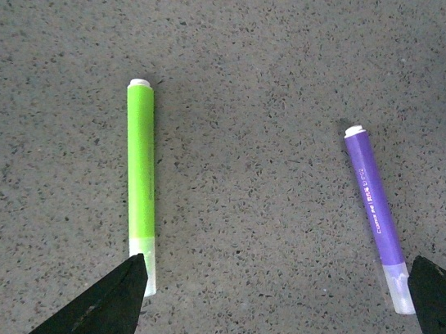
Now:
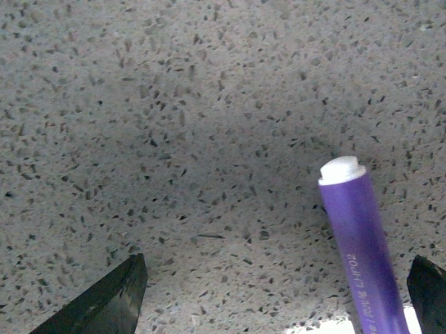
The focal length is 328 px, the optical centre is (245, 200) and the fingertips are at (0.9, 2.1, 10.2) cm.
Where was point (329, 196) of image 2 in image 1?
[350, 145]
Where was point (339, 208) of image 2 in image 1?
[355, 151]
